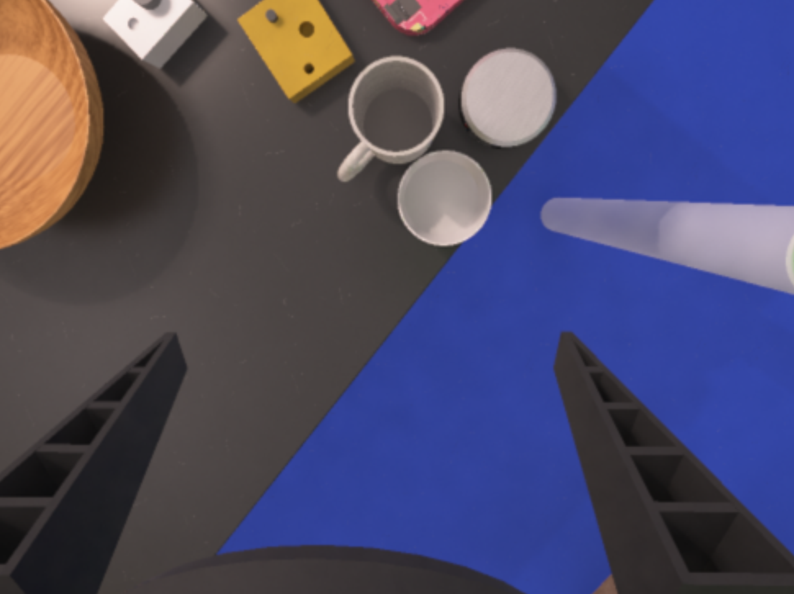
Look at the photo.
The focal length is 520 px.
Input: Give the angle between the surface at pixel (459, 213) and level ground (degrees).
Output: About 0 degrees.
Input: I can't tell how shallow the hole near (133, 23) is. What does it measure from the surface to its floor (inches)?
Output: About 0.2 inches.
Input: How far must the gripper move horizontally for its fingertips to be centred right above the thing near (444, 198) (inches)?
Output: About 2.3 inches.
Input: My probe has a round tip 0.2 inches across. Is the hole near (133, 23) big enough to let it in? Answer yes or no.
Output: Yes.
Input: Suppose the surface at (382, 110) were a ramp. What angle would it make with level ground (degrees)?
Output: About 0 degrees.
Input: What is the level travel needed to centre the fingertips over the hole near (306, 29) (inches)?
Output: About 8.0 inches.
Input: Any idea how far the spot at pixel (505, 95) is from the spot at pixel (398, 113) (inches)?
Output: About 4.0 inches.
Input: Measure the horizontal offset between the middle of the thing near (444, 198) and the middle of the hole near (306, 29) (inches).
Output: About 7.8 inches.
